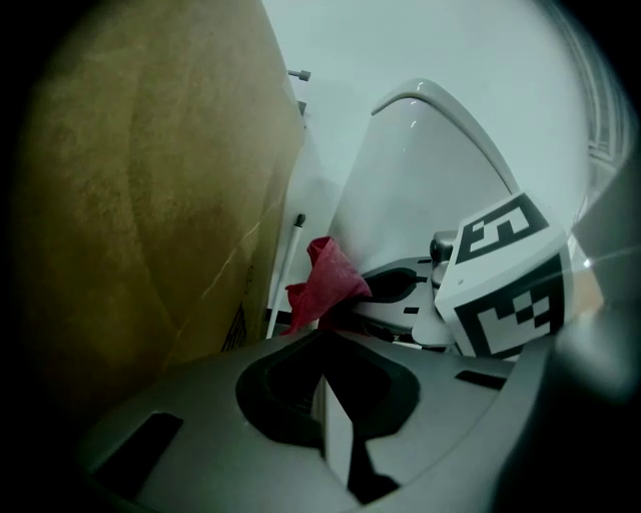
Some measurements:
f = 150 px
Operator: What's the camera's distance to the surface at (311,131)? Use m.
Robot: 0.259 meters
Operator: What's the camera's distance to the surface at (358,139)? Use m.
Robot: 0.269 meters
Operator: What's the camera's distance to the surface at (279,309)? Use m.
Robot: 0.447 meters
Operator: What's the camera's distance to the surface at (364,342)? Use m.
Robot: 0.081 meters
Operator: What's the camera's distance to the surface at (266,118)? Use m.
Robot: 0.076 meters
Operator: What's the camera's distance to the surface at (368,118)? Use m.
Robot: 0.244 meters
